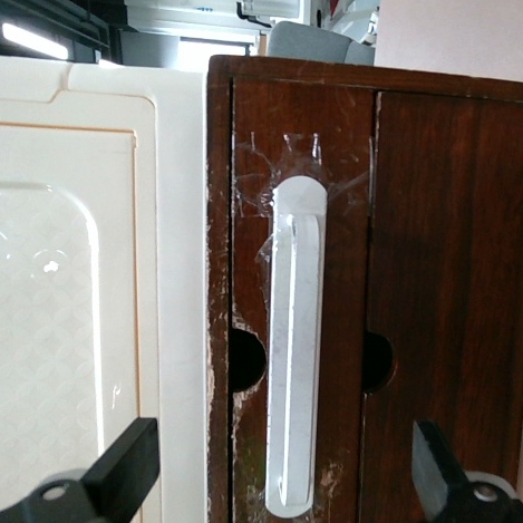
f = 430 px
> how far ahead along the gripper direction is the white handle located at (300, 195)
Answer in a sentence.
In the pointing direction, the distance still to close between the jaws and the white handle located at (300, 195) is 95 millimetres.
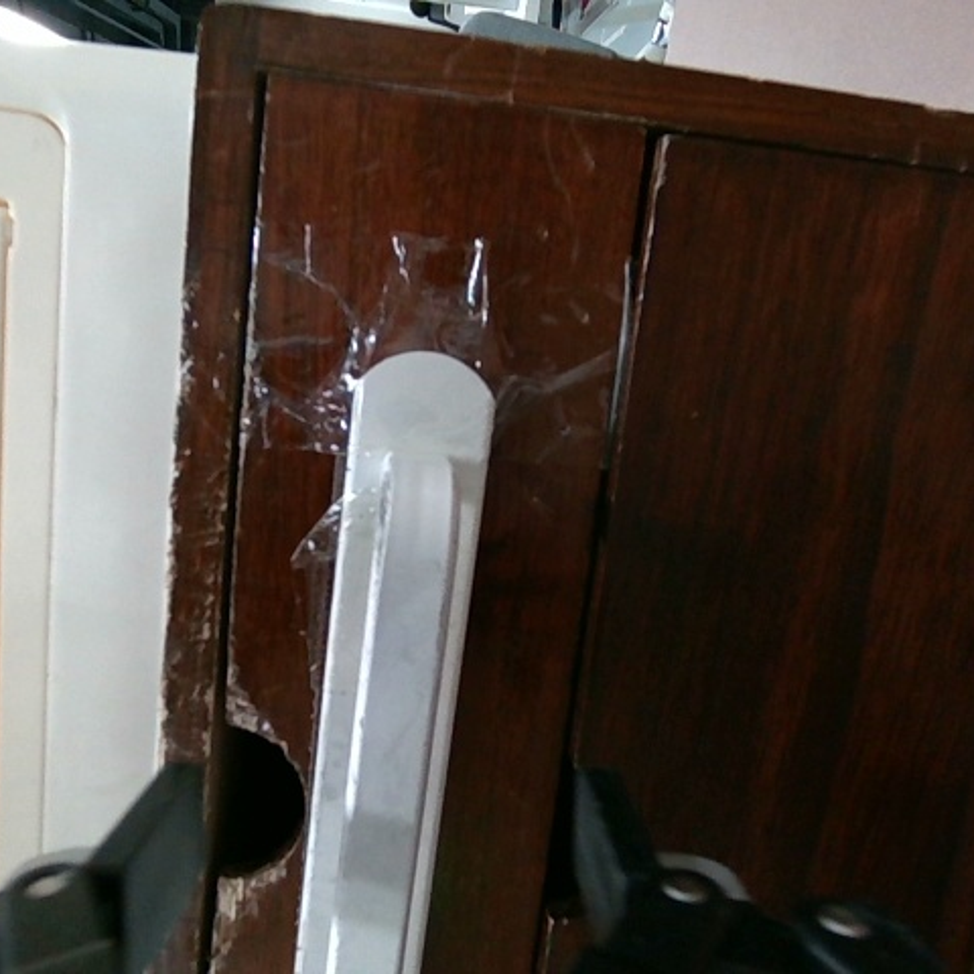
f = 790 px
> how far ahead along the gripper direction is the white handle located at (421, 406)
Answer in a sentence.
In the pointing direction, the distance still to close between the jaws and the white handle located at (421, 406) is 14 millimetres.
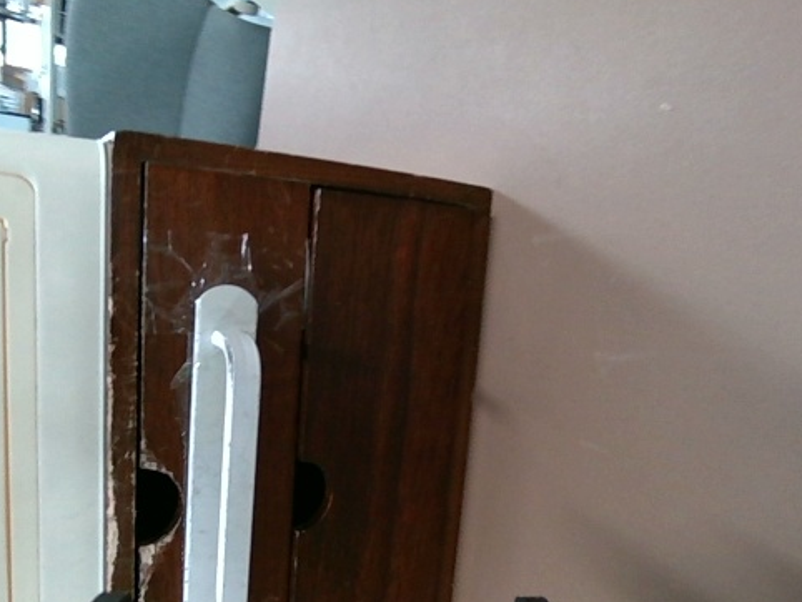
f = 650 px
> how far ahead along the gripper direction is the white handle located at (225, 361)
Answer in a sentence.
In the pointing direction, the distance still to close between the jaws and the white handle located at (225, 361) is 151 millimetres.
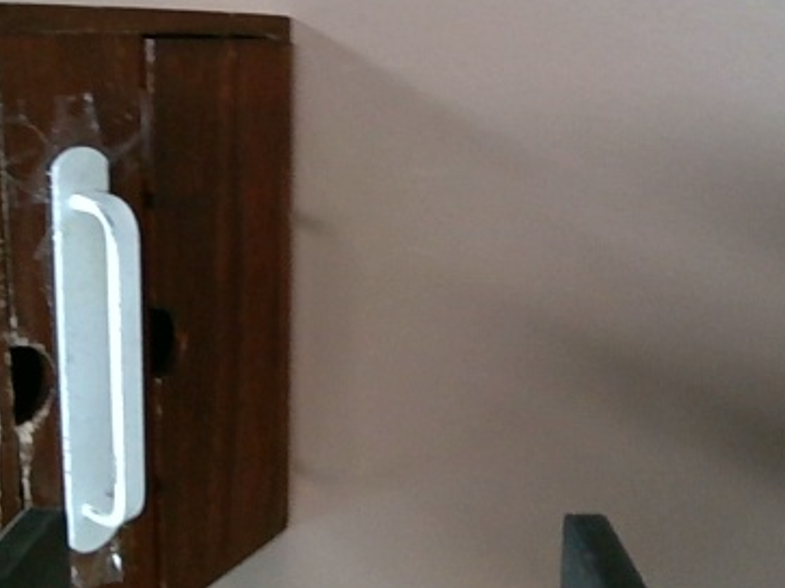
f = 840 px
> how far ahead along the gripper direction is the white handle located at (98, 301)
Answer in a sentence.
In the pointing direction, the distance still to close between the jaws and the white handle located at (98, 301) is 243 millimetres.
